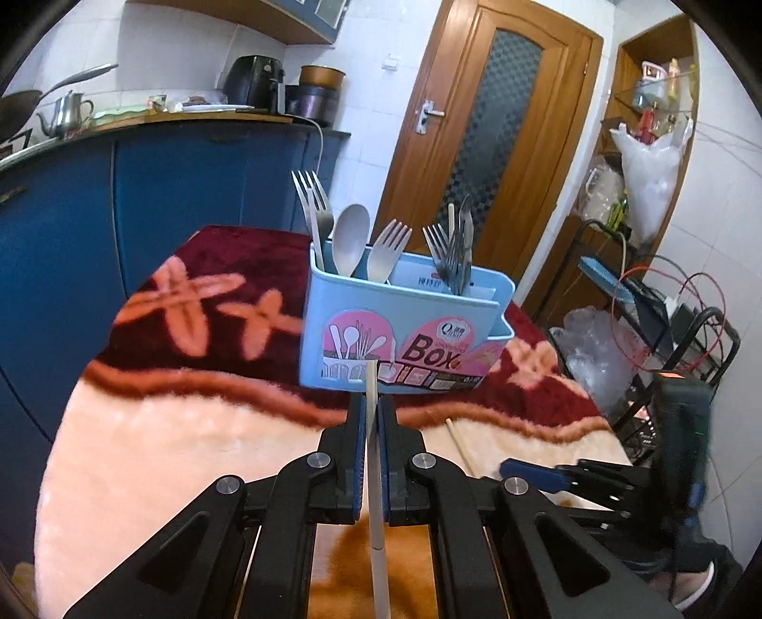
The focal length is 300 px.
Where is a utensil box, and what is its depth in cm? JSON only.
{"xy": [432, 340], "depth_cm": 22.5}
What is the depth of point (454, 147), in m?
1.178
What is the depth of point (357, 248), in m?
0.226
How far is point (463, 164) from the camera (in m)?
1.220
